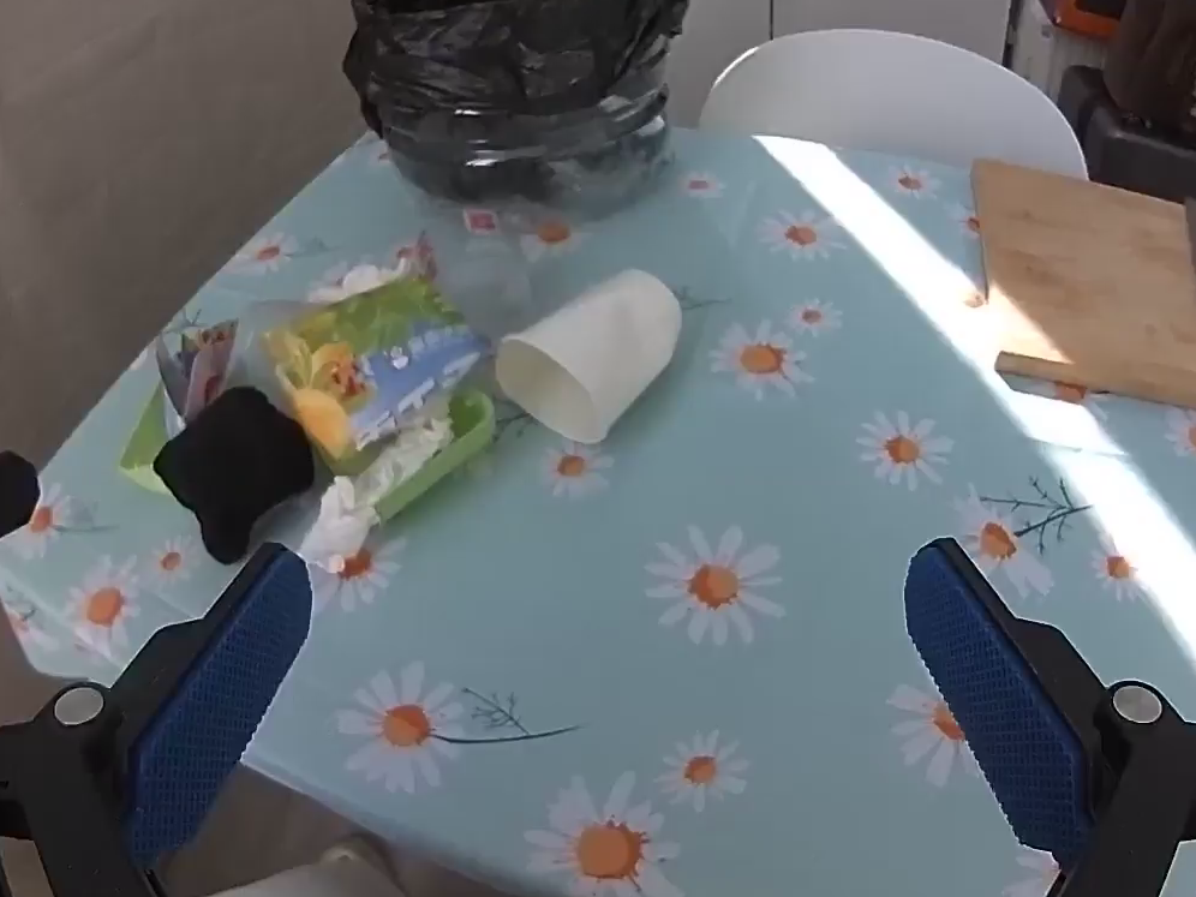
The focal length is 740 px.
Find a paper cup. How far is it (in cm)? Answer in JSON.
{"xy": [584, 364], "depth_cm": 36.9}
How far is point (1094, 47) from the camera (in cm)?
100.0
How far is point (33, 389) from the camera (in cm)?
57.7
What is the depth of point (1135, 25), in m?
0.819
